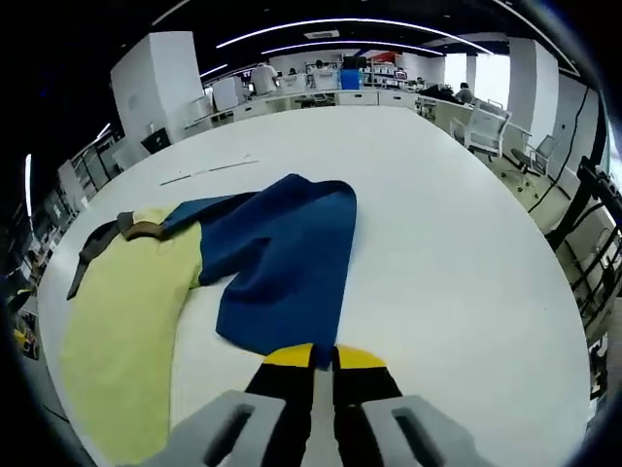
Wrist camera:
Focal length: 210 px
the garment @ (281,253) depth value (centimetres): 16.4
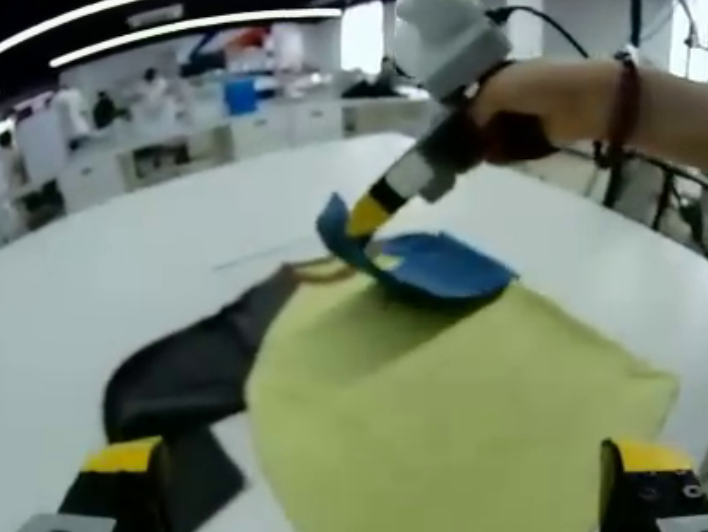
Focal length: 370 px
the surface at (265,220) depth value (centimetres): 63.1
